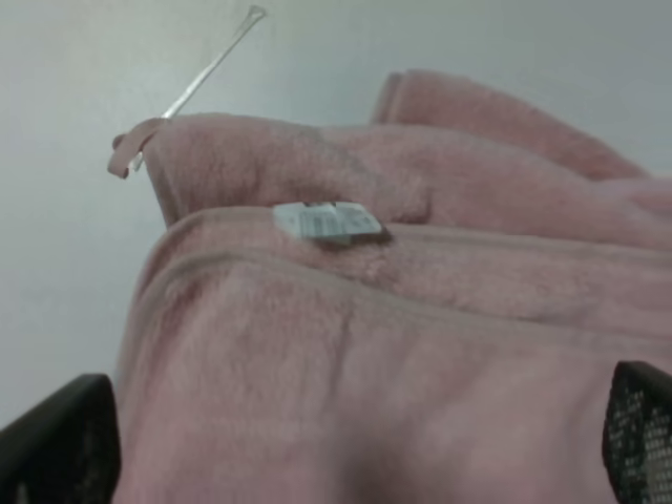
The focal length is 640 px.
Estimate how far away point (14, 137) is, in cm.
26.1
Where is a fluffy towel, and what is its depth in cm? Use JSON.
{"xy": [418, 97], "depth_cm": 24.6}
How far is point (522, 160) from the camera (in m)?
0.236
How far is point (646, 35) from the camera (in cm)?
24.0
